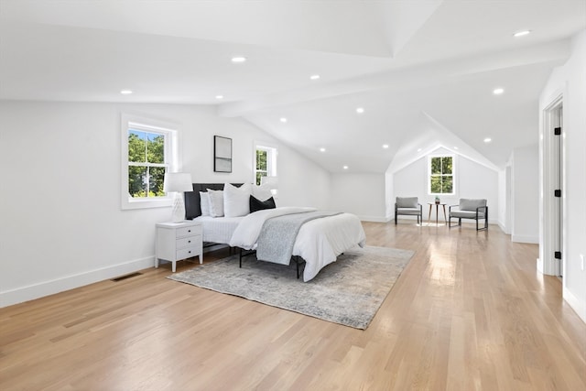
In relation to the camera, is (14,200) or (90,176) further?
(90,176)

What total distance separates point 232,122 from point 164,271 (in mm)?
3107

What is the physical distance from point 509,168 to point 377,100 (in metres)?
4.17

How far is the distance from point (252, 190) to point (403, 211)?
16.7ft

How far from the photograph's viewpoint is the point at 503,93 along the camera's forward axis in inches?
162

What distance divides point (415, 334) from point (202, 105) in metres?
4.65

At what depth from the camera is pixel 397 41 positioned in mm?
2734

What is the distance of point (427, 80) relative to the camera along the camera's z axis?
151 inches

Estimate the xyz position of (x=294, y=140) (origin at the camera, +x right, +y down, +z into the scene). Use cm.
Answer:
(3, -134, 725)

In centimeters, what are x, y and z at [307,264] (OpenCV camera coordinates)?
(17, 81, 351)

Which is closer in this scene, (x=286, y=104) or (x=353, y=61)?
(x=353, y=61)

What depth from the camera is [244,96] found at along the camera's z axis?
4.37 m

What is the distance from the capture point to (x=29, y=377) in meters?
1.81

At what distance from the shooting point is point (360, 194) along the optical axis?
9.38 meters

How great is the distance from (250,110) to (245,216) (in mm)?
1903

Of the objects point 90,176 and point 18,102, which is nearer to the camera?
point 18,102

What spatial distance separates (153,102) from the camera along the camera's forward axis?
4125 millimetres

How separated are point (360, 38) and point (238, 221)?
2.90m

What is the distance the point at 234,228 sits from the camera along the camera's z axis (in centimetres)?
434

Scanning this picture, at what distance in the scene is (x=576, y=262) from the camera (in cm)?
274

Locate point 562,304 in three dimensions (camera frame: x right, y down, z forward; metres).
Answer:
(2.59, 1.05, 2.86)

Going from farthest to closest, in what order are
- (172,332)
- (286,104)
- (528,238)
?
(528,238) → (286,104) → (172,332)

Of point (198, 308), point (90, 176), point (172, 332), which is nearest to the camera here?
point (172, 332)
